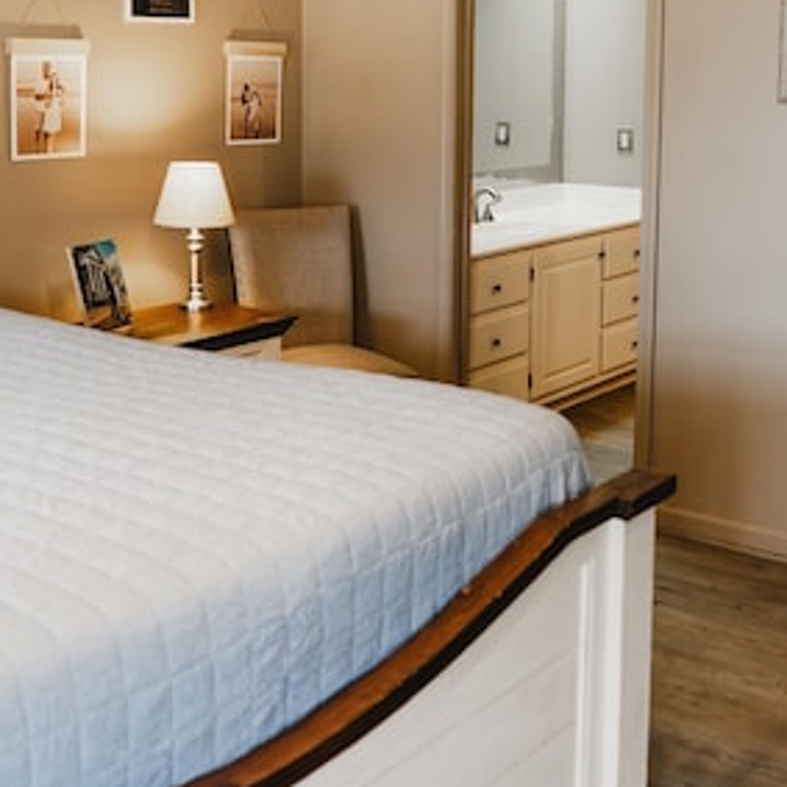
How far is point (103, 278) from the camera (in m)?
3.832
